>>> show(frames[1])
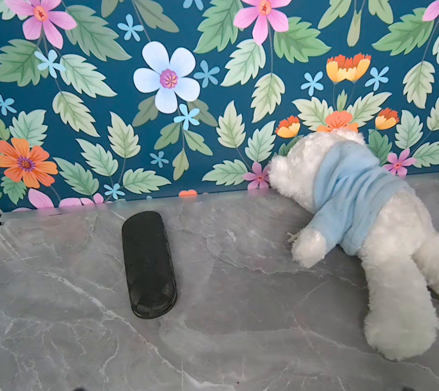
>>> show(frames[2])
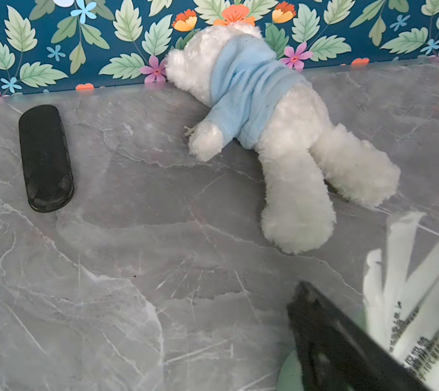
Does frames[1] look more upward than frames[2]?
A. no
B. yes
B
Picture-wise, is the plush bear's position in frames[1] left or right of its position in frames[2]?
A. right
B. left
A
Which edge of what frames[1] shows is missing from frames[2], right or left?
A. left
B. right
A
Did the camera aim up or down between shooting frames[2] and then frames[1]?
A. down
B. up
B
